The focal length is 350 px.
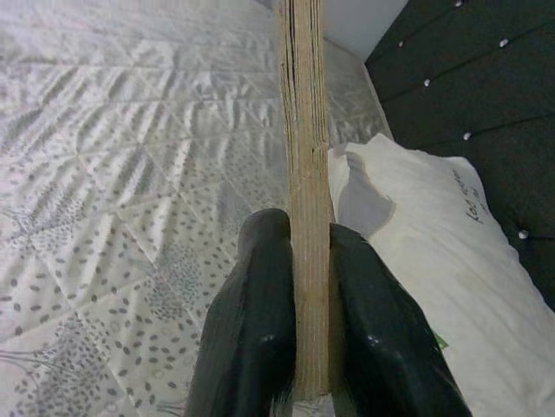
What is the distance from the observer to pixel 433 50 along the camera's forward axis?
1.026 metres

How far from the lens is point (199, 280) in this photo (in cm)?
46.0

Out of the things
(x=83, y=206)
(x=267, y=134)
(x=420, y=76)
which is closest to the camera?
(x=83, y=206)

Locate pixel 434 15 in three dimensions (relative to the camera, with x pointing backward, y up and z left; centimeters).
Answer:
(-107.3, 58.8, -47.5)

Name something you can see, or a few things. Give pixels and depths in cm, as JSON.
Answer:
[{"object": "picture book", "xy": [305, 174], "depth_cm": 8.2}]

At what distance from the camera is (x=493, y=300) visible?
0.463 m

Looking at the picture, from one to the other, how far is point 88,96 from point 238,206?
294 mm

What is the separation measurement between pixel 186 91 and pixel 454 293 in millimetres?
589

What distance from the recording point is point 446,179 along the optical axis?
63.8 centimetres

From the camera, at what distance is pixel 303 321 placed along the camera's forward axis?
0.247ft

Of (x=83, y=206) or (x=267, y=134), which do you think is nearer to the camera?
(x=83, y=206)

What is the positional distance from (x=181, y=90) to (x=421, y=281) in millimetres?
552

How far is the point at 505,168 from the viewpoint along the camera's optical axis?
71.5 cm

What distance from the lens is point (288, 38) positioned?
91mm

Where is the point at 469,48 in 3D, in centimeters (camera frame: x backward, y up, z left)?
(-90.4, 41.1, -49.1)

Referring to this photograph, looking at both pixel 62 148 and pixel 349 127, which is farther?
pixel 349 127

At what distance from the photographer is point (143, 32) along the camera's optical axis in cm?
75.8

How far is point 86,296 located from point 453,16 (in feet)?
3.691
